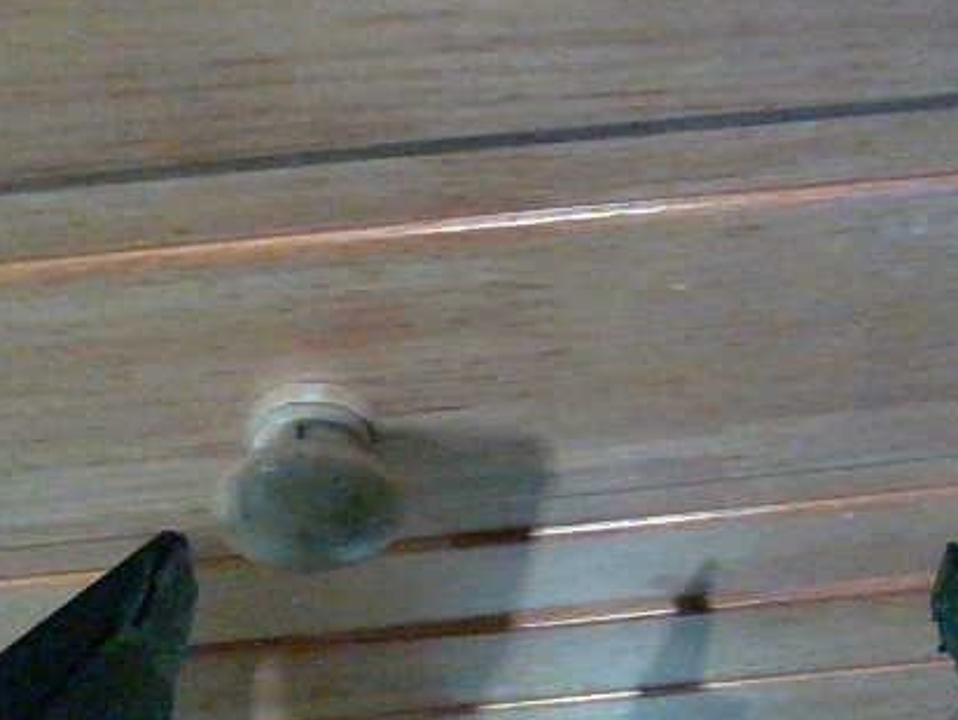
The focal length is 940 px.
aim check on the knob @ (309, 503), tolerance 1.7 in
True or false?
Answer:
true
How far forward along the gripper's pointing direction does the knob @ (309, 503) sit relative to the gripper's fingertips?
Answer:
0.5 in
